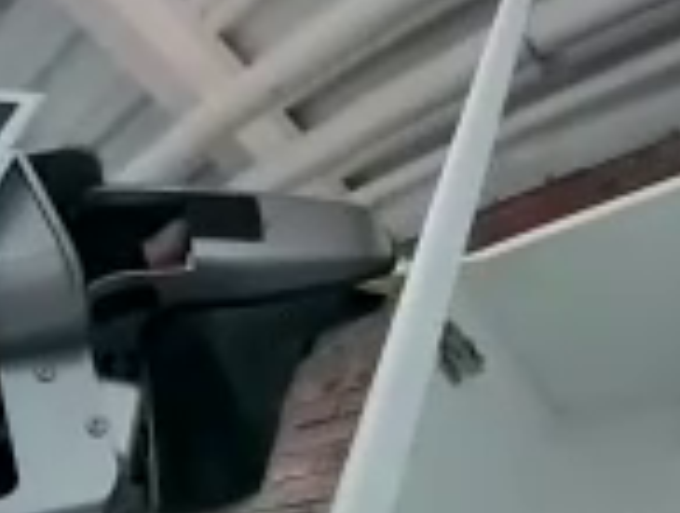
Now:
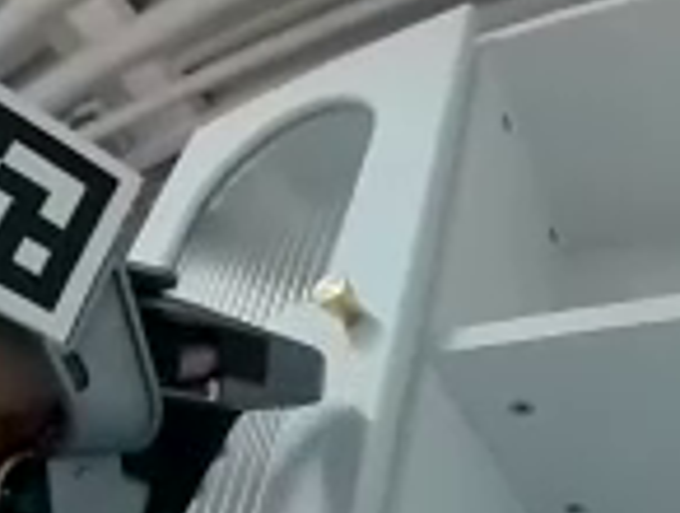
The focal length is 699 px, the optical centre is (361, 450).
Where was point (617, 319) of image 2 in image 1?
out of view
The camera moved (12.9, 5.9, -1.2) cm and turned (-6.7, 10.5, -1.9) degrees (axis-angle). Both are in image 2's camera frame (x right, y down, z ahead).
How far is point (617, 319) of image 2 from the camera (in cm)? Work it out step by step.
In image 1: out of view, so can't triangulate
Depth by eye ≈ 33.7 cm
